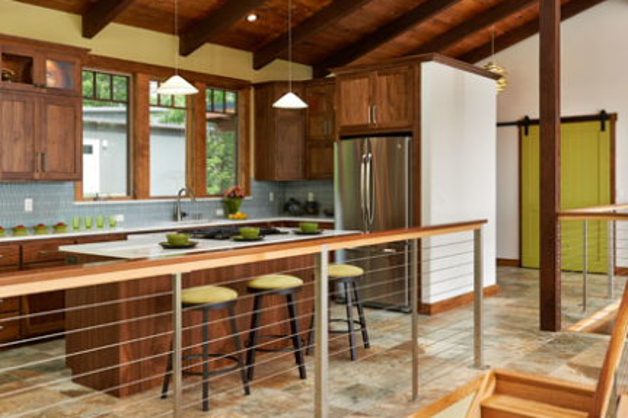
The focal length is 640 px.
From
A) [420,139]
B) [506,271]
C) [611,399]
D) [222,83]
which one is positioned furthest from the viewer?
[506,271]

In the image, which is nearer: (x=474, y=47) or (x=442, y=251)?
(x=442, y=251)

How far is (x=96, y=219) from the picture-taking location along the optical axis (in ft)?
19.8

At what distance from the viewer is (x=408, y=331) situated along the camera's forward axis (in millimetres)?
5329

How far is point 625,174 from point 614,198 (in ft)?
1.21

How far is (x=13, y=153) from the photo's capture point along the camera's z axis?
518 centimetres

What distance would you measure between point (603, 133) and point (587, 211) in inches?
158

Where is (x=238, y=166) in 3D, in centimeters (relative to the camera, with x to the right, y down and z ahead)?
(-93, -52, 781)

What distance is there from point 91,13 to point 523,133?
20.2 ft

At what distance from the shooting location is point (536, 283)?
772 cm

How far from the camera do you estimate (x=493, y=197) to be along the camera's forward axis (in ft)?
23.2

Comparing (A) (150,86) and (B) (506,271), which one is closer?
(A) (150,86)

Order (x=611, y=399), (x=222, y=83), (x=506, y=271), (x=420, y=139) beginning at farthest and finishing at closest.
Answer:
(x=506, y=271) > (x=222, y=83) > (x=420, y=139) > (x=611, y=399)

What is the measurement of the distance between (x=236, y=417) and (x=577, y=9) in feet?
25.3

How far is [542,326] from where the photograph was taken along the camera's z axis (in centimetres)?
525

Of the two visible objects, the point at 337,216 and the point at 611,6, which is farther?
the point at 611,6

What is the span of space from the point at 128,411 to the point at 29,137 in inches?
112

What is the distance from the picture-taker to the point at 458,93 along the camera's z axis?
6429 millimetres

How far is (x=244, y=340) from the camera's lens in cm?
448

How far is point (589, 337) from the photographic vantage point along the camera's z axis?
5069mm

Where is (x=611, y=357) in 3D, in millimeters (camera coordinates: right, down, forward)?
(1297, 650, 2872)

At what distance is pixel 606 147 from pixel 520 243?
1.73 metres

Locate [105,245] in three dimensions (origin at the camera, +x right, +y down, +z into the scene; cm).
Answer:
(-137, 24, 412)
